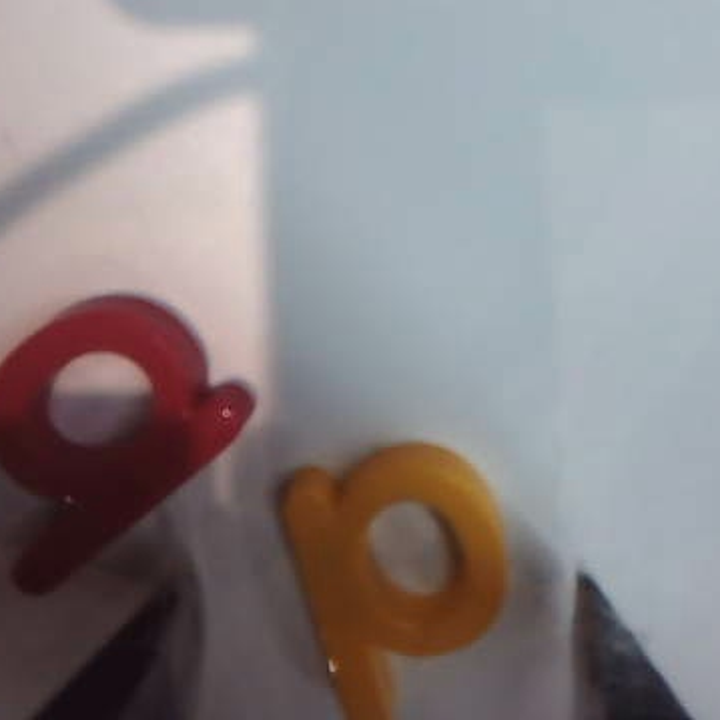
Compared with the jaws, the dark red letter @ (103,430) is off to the left.
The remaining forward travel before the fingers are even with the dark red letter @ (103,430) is 1.2 centimetres.
